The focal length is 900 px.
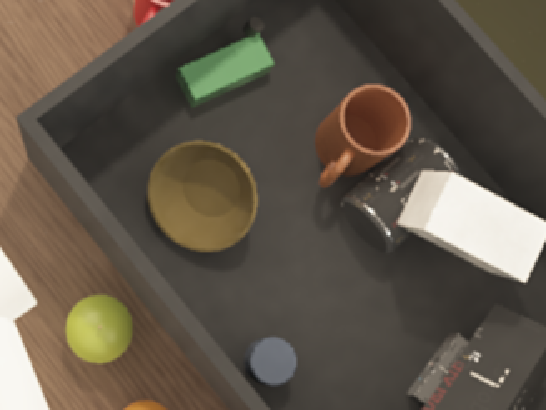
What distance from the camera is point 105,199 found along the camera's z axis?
37.20 inches

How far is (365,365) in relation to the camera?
971 mm

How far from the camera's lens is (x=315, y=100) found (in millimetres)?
1010

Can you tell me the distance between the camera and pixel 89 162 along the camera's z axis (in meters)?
0.948

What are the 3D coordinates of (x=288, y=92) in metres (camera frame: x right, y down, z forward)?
(0.018, -0.125, 1.005)

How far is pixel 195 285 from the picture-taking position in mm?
949

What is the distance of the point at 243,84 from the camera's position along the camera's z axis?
99.6 cm

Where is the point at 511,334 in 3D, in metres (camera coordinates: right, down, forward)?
(0.235, 0.126, 0.931)

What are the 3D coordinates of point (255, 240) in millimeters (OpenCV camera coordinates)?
(-19, 38, 970)

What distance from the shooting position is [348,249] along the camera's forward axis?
0.988 metres

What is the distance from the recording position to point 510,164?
982mm

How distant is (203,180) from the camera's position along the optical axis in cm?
94.9
